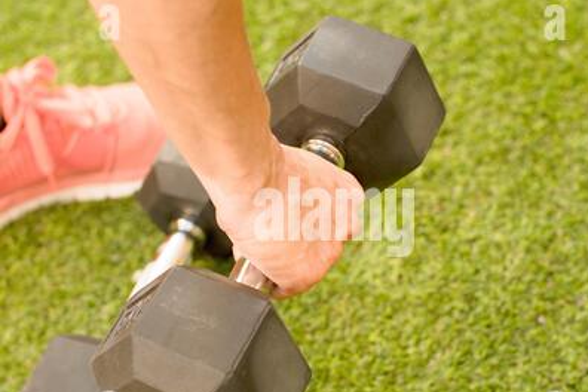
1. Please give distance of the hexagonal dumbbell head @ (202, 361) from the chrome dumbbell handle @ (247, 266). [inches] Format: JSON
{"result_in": 3.3}
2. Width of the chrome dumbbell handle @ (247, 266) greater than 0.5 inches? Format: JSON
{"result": true}
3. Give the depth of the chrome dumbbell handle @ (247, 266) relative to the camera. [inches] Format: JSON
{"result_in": 35.9}
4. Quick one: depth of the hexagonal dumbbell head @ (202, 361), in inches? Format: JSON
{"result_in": 33.6}
